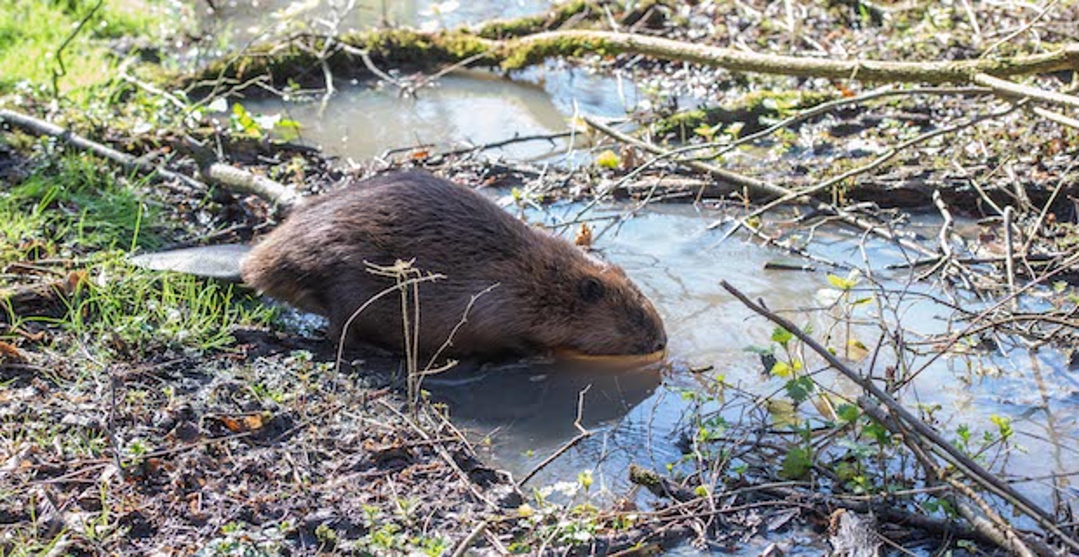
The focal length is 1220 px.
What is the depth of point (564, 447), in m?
3.105
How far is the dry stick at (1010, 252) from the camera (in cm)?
396.7
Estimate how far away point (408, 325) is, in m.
3.676
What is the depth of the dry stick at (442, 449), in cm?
317.6
